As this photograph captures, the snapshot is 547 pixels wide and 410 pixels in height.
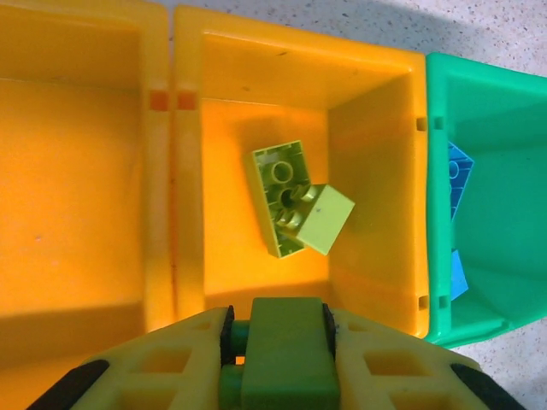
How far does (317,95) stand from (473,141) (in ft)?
0.447

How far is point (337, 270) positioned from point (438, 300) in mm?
70

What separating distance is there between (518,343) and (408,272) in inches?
9.40

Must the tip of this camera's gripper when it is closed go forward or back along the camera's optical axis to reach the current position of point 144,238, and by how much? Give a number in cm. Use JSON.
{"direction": "forward", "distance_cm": 2.2}

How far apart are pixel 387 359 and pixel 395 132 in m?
0.128

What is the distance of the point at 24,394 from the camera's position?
16.5 centimetres

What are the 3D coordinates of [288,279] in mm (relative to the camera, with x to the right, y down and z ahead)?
(10, 49, 218)

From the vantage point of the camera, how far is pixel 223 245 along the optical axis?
20.1cm

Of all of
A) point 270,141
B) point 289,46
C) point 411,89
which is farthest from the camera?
point 270,141

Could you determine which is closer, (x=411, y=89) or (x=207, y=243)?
(x=411, y=89)

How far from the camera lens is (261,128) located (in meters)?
0.208

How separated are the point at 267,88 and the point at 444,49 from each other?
18.1 cm

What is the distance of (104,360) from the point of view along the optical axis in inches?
2.46

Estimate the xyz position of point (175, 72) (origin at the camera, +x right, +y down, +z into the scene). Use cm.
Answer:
(-3.5, -4.7, 11.8)

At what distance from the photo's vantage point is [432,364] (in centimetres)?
6.1

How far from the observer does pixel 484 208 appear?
240mm

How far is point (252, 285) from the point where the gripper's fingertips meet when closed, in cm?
11.8

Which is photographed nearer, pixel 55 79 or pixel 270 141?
pixel 55 79

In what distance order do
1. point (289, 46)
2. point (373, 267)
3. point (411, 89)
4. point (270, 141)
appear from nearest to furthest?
1. point (289, 46)
2. point (411, 89)
3. point (373, 267)
4. point (270, 141)

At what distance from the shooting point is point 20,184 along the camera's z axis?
0.535ft

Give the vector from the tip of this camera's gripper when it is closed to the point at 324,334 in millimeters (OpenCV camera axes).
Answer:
(11, -4, -16)

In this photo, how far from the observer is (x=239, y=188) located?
0.204 m

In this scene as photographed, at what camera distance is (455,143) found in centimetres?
25.9

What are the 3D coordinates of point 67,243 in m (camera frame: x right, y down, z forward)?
(-0.107, 0.020, 0.171)

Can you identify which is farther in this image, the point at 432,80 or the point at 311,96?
the point at 311,96

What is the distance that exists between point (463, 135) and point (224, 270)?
20.2 cm

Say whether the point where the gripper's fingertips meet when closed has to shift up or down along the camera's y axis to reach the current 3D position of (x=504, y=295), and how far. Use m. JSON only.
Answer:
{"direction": "down", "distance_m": 0.029}
